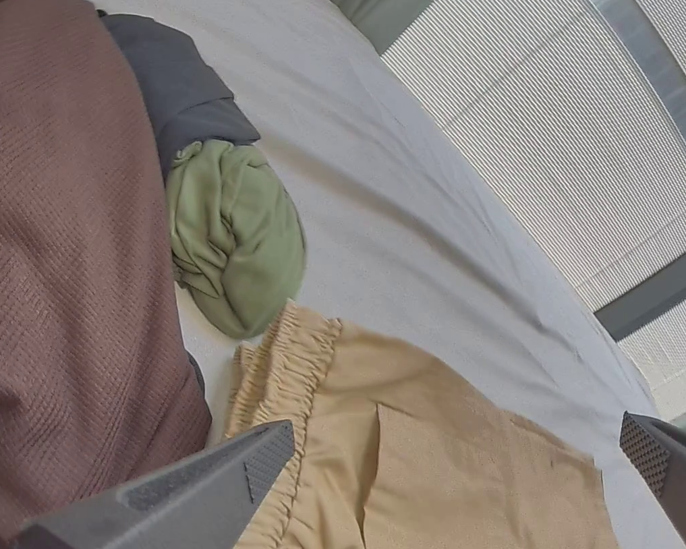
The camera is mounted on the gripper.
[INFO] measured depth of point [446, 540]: 18 centimetres.
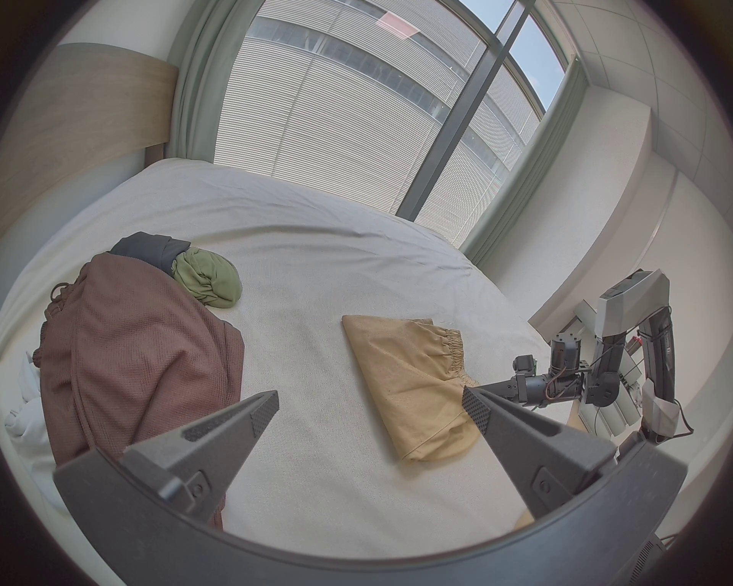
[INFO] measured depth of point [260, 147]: 86 centimetres.
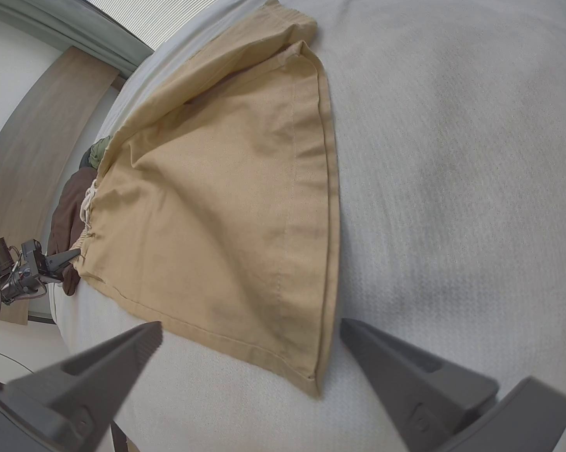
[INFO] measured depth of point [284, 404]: 8 centimetres.
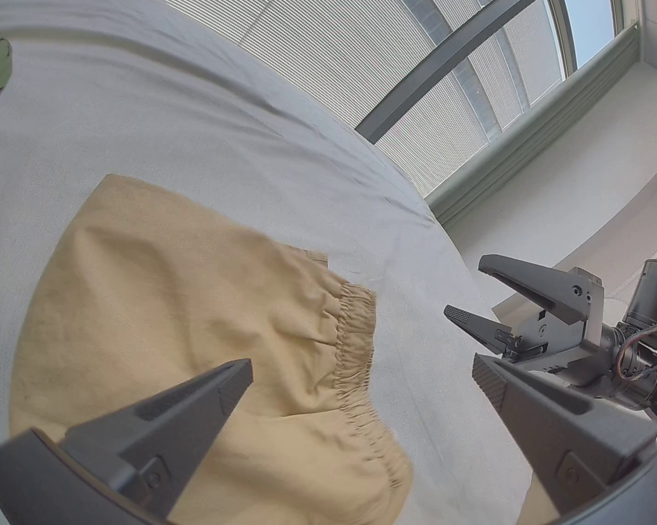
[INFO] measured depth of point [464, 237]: 175 centimetres.
